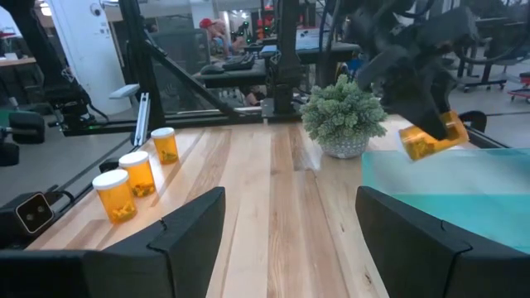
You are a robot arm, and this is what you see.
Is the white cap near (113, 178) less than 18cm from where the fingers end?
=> no
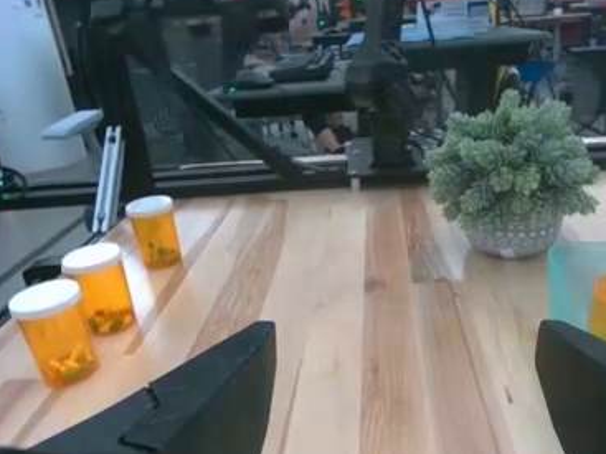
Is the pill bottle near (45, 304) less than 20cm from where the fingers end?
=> no
